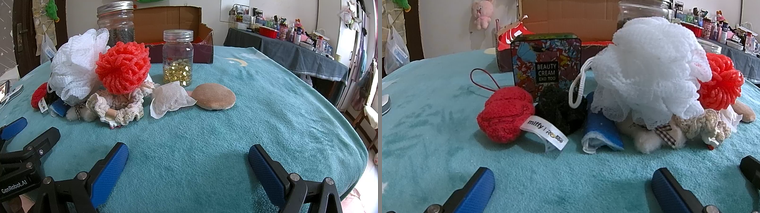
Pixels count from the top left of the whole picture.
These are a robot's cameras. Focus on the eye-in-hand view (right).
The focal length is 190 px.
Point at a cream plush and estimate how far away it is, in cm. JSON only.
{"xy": [662, 133], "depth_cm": 13.3}
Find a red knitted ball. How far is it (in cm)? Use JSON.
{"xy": [504, 114], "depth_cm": 12.9}
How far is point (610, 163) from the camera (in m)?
0.124
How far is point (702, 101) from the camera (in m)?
0.134
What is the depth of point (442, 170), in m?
0.108
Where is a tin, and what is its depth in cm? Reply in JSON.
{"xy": [546, 64], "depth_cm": 18.0}
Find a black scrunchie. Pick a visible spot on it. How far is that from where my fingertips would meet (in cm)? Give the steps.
Where the fingertips would meet: pixel (572, 164), depth ≈ 13.1 cm
Black scrunchie: pixel (560, 106), depth ≈ 14.1 cm
Forward = object depth - fingertip depth = 14.1 - 13.1 = 1.0 cm
Right of the fingertips ≈ -0.9 cm
Down from the fingertips ≈ -4.2 cm
Total distance = √(forward² + right² + down²) = √(1.0² + (-0.9)² + (-4.2)²) = 4.4 cm
